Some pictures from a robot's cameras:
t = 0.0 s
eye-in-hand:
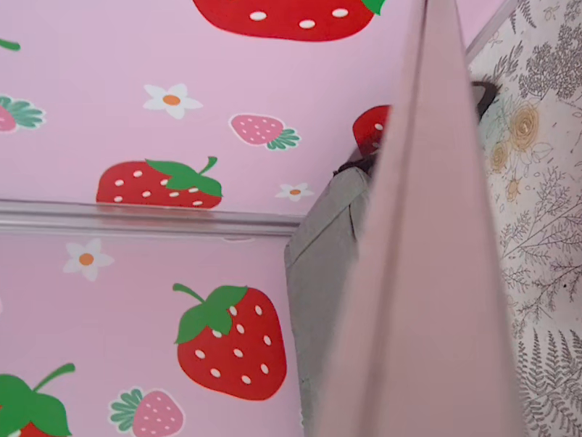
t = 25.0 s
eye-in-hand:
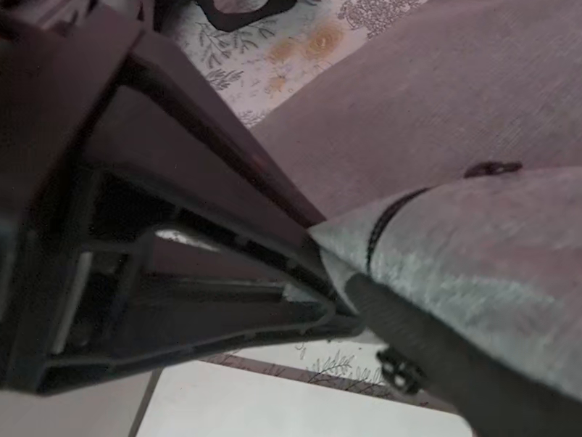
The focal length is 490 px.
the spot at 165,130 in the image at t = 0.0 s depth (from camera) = 68.8 cm.
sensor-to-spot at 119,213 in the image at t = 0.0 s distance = 85.4 cm.
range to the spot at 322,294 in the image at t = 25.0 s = 13.0 cm.
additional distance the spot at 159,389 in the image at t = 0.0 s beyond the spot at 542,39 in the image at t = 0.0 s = 39.1 cm.
